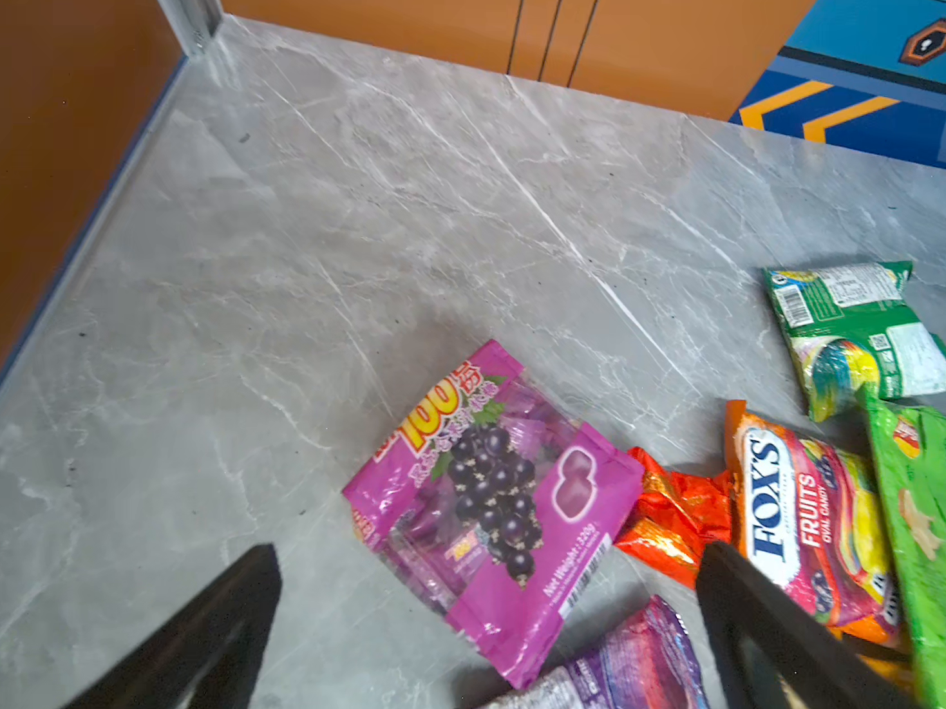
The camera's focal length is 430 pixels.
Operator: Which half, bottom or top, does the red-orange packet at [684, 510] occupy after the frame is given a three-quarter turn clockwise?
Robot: Top.
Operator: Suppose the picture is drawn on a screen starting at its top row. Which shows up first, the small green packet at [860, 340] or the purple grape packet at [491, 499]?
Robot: The small green packet.
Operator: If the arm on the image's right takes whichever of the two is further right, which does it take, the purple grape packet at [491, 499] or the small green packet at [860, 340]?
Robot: The small green packet.
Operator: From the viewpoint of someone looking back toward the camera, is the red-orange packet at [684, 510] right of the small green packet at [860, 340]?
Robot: Yes.
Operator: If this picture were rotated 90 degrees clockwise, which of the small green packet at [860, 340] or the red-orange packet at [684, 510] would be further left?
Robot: The red-orange packet.
